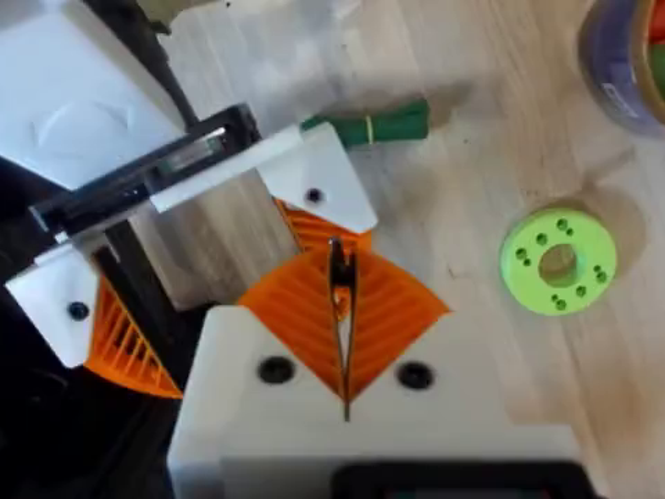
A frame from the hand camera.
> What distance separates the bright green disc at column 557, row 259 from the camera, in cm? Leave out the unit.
42.1
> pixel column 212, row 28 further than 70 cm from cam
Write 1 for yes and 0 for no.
0
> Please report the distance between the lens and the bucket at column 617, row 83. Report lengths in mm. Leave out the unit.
326
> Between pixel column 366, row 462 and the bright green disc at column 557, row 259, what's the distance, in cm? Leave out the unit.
36.3
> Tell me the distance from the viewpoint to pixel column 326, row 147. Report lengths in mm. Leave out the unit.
236
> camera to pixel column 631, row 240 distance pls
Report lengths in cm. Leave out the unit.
41.7
